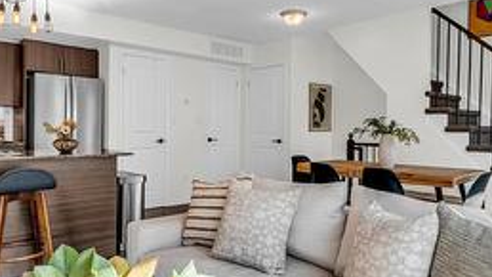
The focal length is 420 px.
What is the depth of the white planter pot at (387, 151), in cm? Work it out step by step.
Opposite edges: (388, 134), (385, 168)
True size ≈ 31.1 cm
Size in pixels = √((388 − 385)² + (168 − 134)²) = 34 px
Depth = focal length × true size / size in pixels = 420 × 31.1 / 34 = 384.2 cm
